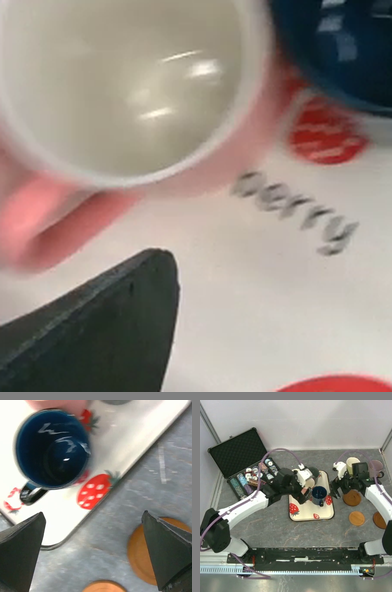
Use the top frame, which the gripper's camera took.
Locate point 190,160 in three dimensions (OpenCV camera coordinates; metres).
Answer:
(-0.001, -0.010, 0.220)

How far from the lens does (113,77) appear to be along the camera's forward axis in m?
0.292

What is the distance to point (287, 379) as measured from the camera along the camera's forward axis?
307mm

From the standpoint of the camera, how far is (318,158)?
313mm

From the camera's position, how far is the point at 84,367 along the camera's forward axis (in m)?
0.113

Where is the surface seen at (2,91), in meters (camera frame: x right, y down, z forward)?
(-0.054, -0.031, 0.239)

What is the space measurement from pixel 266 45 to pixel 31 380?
0.148 metres

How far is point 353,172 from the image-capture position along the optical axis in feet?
1.013

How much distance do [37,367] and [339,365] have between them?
0.725 ft

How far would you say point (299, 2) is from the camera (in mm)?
258

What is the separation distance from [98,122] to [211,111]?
0.051 meters

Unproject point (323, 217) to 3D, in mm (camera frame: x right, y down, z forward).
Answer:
(53, 9, 310)

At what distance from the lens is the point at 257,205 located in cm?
31.7

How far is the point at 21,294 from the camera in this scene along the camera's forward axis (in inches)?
13.24

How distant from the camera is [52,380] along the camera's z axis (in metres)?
0.104

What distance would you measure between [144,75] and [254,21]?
9.2 cm
